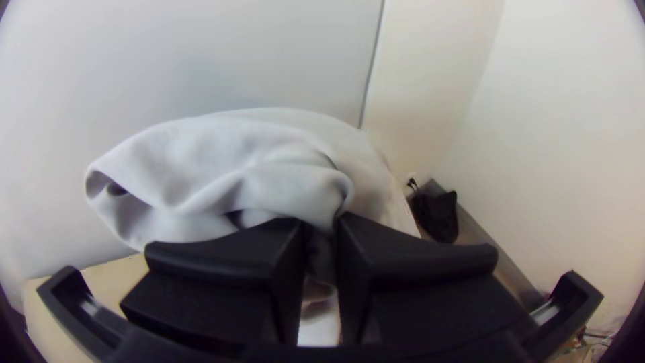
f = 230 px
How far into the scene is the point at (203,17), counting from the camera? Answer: about 280 mm
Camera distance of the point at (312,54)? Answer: about 443 mm
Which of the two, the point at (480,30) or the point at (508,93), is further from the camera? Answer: the point at (508,93)
